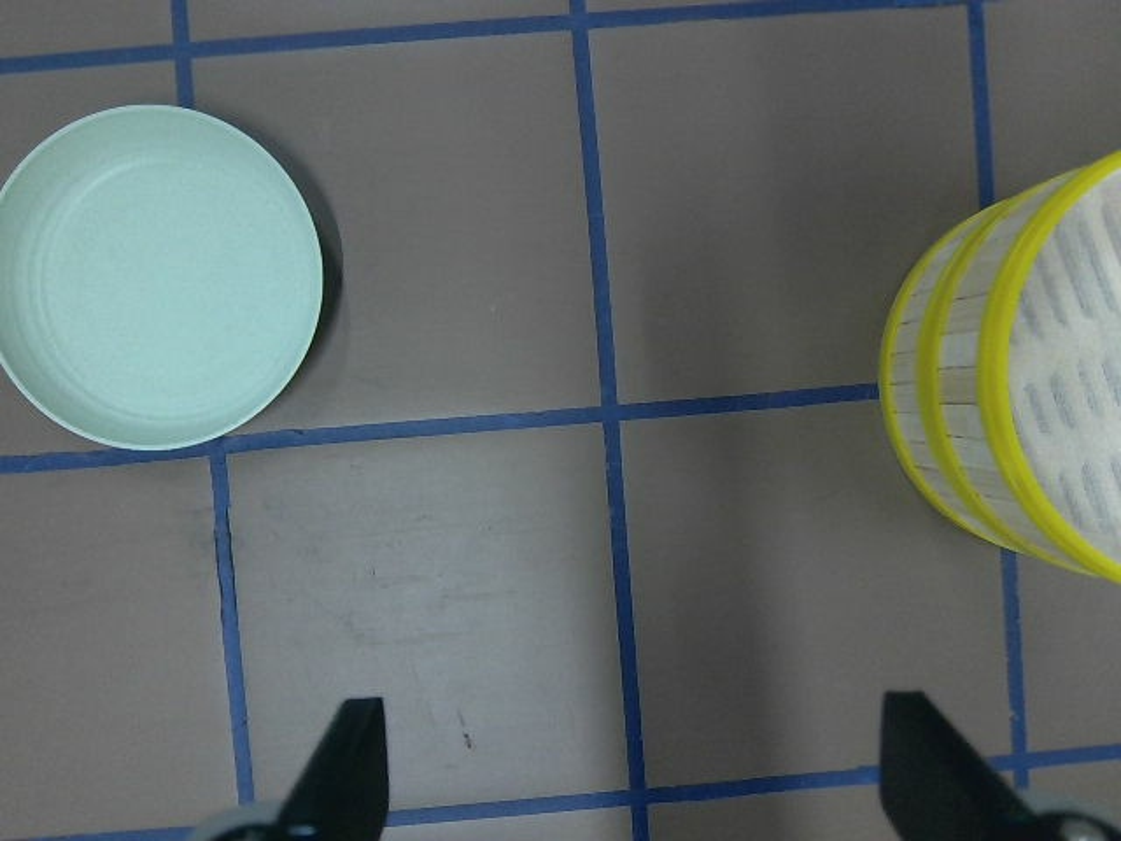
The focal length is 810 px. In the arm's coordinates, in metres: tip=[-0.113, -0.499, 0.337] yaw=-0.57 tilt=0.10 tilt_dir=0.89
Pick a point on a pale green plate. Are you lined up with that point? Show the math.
Pale green plate: pixel (162, 270)
Spot straight below the gripper: (580, 510)
Offset right in the picture ≈ -0.251 m
Offset up in the picture ≈ 0.149 m
Picture right, in the arm's axes = (cos(yaw), sin(yaw)) = (cos(-0.57), sin(-0.57)) = (0.842, -0.540)
Picture up, in the arm's axes = (-sin(yaw), cos(yaw)) = (0.540, 0.842)
Move = offset right × picture right + offset up × picture up = -0.251 × (0.842, -0.540) + 0.149 × (0.540, 0.842) = (-0.131, 0.261) m
Target = tip + move = (-0.113, -0.499) + (-0.131, 0.261) = (-0.244, -0.238) m
Length of the move = √((-0.131)² + 0.261²) = 0.292 m
Lined up (within 0.02 m)? 0.292 ≥ 0.02, so no
